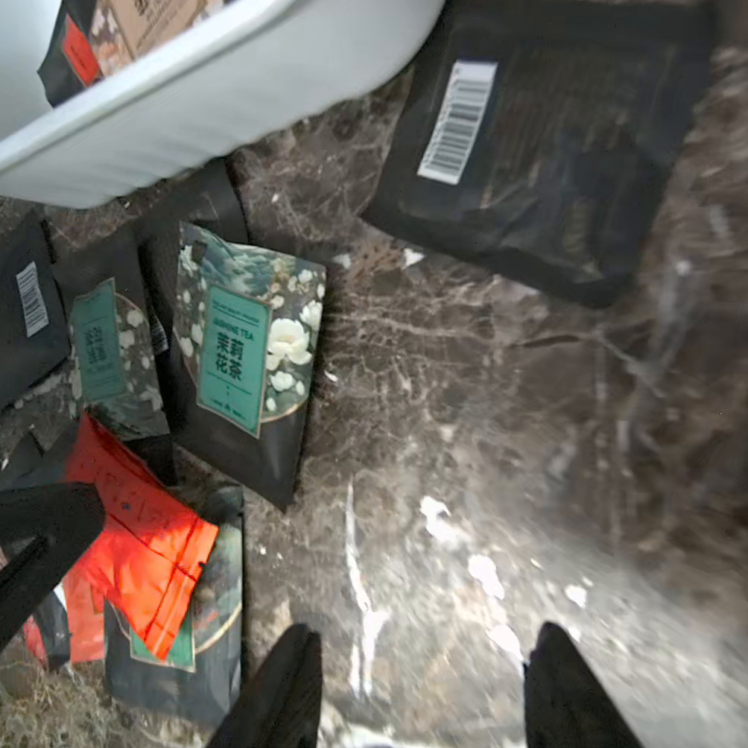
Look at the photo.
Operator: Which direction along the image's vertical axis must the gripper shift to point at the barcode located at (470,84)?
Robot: up
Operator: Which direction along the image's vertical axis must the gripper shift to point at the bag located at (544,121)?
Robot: up
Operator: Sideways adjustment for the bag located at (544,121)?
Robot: right by 1.5 inches
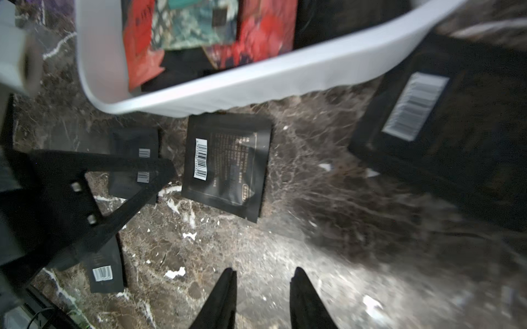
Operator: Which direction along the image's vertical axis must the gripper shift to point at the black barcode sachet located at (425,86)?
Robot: up
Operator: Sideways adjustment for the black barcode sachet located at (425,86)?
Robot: right by 3.8 inches
